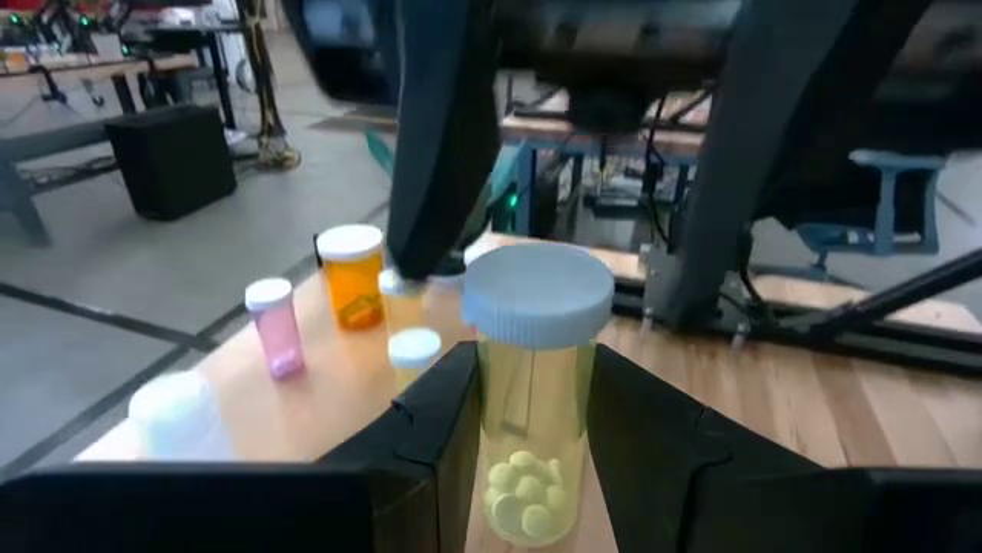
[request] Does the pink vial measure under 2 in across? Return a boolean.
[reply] True
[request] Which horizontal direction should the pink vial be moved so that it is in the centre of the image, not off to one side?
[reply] Right
